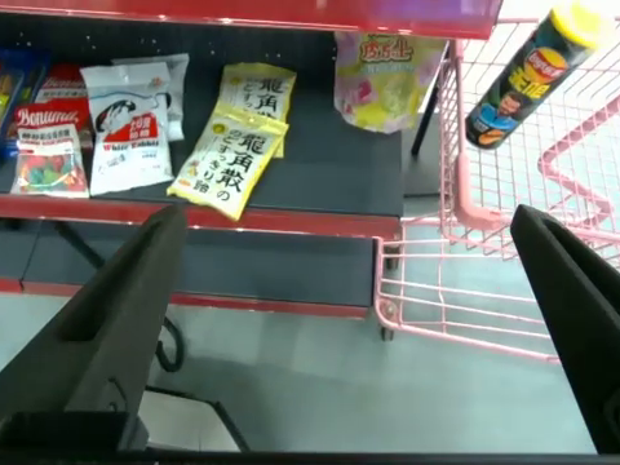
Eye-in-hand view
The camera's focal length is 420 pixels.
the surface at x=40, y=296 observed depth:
114 cm.
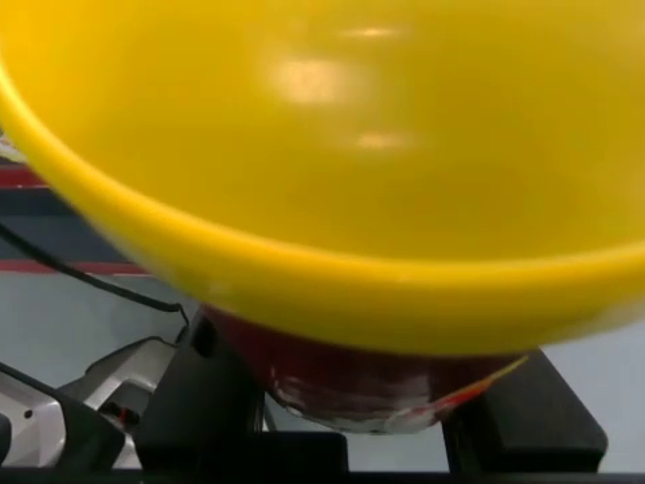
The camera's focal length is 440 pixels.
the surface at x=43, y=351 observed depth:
115 cm.
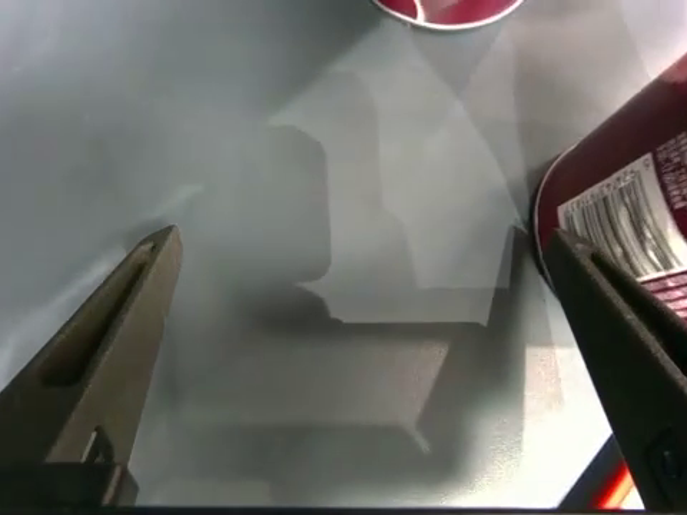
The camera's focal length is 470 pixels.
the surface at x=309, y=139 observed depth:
14 cm.
